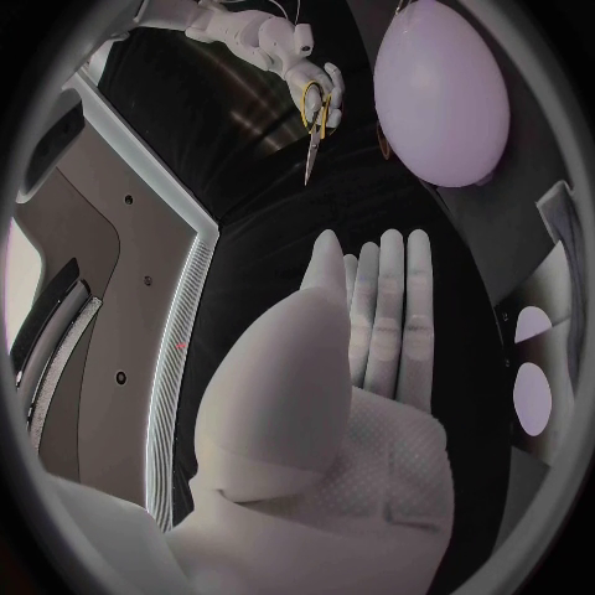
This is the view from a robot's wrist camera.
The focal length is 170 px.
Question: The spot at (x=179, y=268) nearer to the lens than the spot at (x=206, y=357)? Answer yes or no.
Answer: No

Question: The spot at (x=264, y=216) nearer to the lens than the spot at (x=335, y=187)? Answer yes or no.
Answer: No

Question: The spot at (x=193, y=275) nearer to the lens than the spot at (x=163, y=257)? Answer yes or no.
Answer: No

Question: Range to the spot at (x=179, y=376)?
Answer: Roughly 107.5 centimeters

